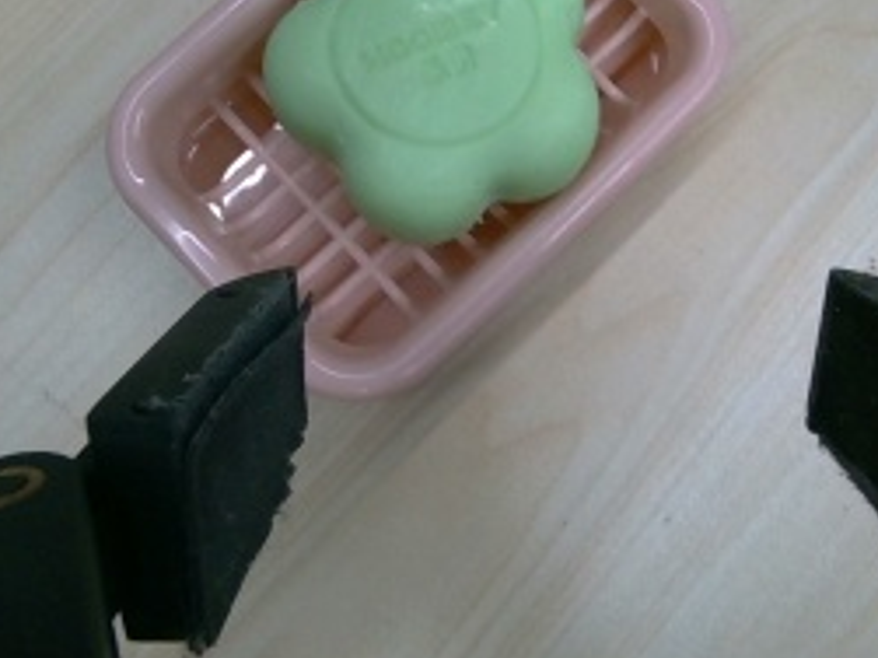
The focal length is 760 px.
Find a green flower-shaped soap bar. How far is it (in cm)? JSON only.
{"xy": [428, 78], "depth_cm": 13.6}
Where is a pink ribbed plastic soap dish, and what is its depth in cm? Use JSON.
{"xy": [232, 190], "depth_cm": 16.7}
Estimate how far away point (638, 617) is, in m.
0.182
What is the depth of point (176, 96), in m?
0.156
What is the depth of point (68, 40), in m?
0.186
